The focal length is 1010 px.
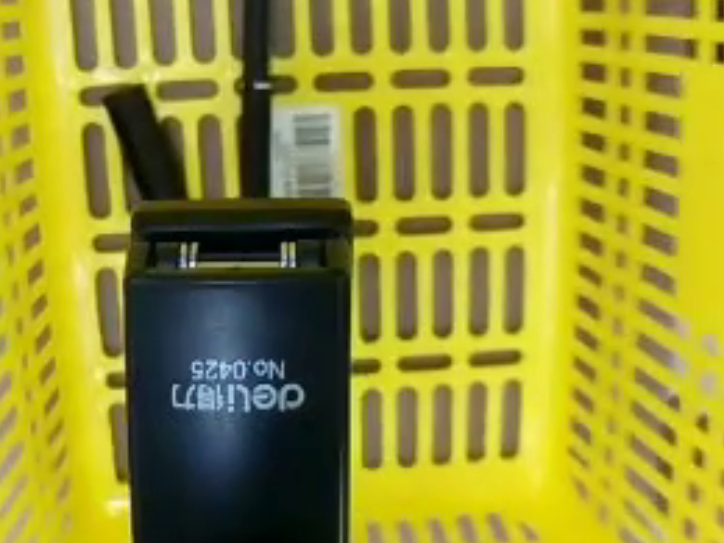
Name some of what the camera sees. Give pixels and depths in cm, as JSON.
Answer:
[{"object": "stapler", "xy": [235, 541], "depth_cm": 12.1}, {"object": "marker", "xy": [146, 148], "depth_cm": 34.1}]

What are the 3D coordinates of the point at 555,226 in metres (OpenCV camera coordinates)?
(0.072, -0.017, 0.373)

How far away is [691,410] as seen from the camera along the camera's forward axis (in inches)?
11.55

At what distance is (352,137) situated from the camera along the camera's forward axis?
0.358m

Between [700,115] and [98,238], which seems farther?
[98,238]

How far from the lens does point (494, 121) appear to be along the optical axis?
36.1 cm

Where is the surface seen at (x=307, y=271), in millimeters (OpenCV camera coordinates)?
(-6, 0, 120)

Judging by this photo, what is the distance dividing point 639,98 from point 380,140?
9.5cm

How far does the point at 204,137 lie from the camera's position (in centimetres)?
35.2

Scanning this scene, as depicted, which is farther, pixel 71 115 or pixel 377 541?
pixel 377 541

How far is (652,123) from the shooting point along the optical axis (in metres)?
0.309

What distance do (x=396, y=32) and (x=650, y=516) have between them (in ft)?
0.615

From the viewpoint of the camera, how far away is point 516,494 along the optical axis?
396mm

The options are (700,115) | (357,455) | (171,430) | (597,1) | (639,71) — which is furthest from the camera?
(357,455)

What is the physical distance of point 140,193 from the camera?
1.179ft

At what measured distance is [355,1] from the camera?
0.349m

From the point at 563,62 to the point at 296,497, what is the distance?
0.270 meters

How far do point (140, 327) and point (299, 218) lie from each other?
0.088 feet
